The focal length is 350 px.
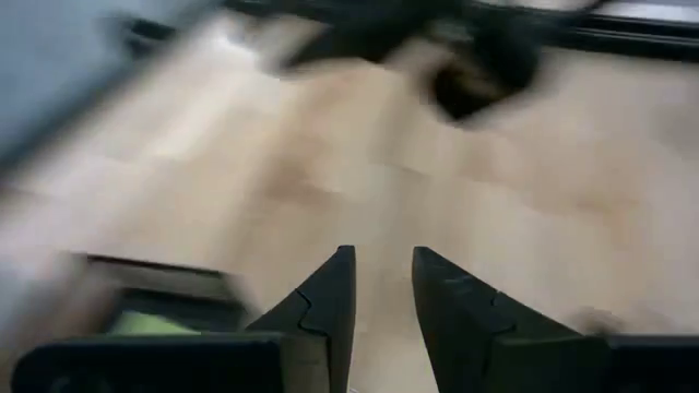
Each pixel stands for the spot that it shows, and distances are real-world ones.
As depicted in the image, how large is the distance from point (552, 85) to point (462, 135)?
6.50 inches

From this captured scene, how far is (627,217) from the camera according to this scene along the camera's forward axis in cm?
30.2

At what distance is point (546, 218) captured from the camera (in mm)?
301

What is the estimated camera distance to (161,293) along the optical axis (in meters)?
0.247

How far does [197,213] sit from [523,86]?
10.52 inches

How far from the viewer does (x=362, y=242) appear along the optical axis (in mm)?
287

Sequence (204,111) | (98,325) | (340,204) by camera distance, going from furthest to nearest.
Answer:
(204,111), (340,204), (98,325)

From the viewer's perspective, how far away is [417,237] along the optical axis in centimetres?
29.0

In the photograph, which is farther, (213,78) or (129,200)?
(213,78)

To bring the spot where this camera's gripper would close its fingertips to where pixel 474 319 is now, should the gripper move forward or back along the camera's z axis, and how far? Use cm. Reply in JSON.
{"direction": "back", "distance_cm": 4.6}

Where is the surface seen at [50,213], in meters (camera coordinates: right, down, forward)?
(-0.266, 0.012, 0.309)

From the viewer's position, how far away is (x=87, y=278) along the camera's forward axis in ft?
0.709

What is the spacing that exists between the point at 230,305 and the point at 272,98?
26.3 cm

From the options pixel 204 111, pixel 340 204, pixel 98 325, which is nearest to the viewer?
pixel 98 325

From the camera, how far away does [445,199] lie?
317 millimetres

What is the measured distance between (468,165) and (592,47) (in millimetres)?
319

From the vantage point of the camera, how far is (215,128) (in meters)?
0.386

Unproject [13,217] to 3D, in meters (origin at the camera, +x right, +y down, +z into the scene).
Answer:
(-0.295, 0.016, 0.305)

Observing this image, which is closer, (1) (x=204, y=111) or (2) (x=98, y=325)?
(2) (x=98, y=325)

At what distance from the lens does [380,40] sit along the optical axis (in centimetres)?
15.7

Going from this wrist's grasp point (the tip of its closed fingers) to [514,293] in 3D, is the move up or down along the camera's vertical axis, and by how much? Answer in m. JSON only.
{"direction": "down", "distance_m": 0.049}

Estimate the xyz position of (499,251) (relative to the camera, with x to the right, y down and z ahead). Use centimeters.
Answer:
(11.7, 4.1, 28.1)

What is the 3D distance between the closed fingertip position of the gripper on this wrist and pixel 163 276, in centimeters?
17.5

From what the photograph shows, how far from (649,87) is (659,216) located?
23.0 centimetres

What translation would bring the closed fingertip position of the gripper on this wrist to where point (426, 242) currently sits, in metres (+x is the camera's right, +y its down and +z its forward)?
(0.050, 0.016, 0.177)

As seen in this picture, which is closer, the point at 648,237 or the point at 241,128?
the point at 648,237

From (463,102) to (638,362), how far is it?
17.2 centimetres
